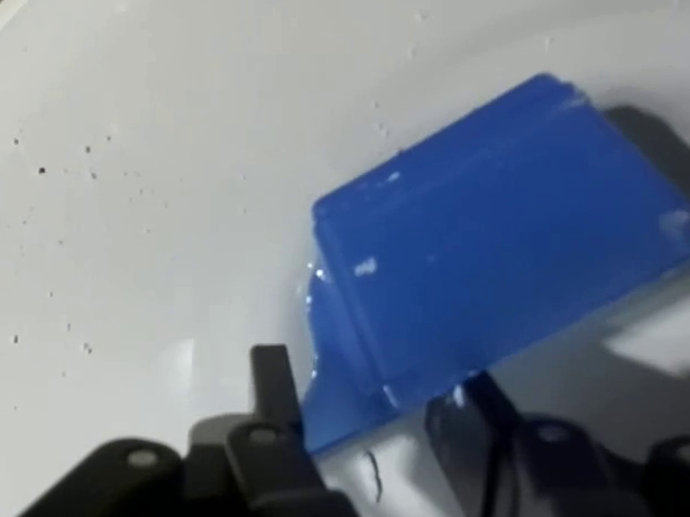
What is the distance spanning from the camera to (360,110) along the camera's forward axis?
0.212 m

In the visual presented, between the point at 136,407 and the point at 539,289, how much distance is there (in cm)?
10.7

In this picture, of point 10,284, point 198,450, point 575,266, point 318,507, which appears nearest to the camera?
point 318,507

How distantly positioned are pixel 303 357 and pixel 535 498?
0.103 metres

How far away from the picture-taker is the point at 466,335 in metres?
0.157

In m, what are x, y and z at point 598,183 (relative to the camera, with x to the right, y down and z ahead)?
(0.046, -0.014, 0.163)

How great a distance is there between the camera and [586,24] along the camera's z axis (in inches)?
8.54

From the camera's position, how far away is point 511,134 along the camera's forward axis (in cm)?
16.9

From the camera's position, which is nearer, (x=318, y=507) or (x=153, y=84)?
(x=318, y=507)

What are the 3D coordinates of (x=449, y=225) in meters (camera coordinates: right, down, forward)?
(0.019, -0.006, 0.164)

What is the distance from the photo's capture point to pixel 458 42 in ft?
0.704

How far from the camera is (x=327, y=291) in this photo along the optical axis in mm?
170

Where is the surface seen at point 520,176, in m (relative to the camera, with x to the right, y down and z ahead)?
(0.033, -0.015, 0.165)

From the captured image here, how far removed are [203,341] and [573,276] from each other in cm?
9.4

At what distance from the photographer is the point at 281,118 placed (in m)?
0.211

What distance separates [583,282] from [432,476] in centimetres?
7.9

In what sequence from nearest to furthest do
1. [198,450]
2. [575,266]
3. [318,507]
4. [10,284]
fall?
[318,507] < [198,450] < [575,266] < [10,284]

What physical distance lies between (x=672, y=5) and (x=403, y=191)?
0.097 m

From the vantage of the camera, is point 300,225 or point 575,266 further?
point 300,225

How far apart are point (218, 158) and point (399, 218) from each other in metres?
0.063

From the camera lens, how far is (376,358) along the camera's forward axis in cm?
15.8

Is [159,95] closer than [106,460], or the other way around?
[106,460]

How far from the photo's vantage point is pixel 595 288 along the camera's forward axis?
15.7cm
